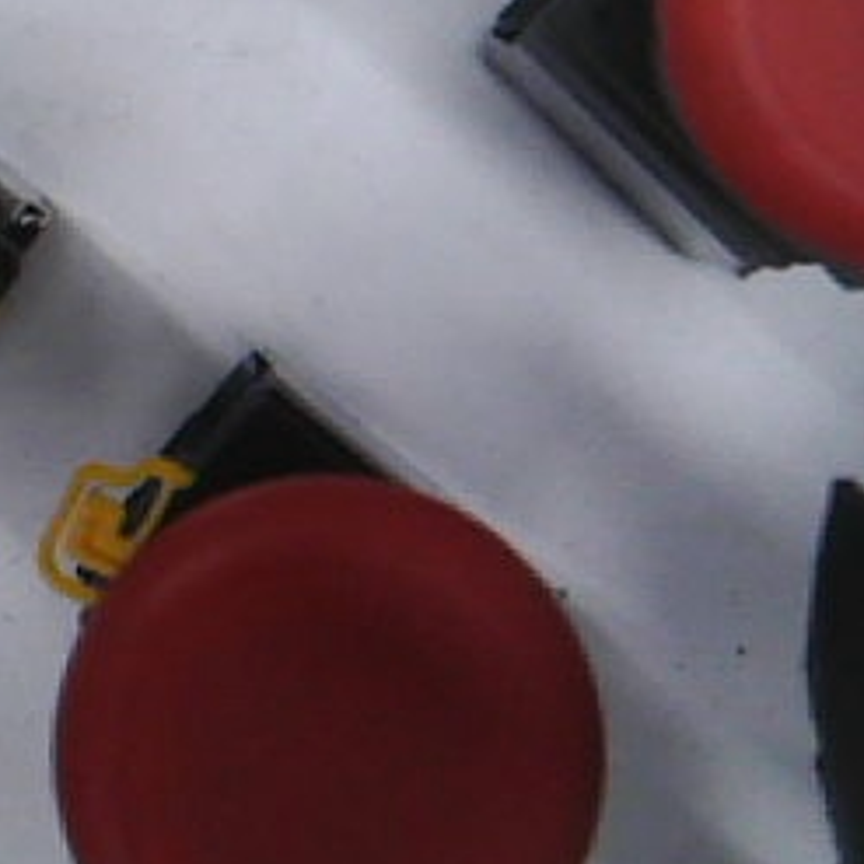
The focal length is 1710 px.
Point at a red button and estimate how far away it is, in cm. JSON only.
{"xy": [334, 718], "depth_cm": 11.8}
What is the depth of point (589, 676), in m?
0.120
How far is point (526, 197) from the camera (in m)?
0.191
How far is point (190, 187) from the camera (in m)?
0.191
